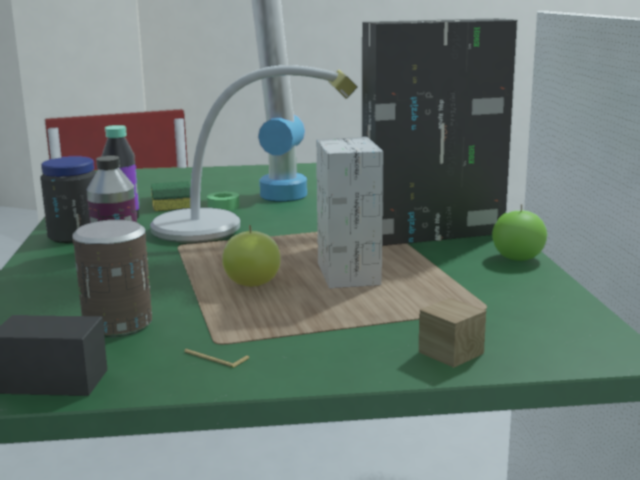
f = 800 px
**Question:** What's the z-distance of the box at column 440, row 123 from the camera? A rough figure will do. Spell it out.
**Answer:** four feet

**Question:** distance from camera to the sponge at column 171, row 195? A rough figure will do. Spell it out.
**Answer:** four feet

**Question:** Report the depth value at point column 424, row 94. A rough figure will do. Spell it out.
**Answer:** four feet

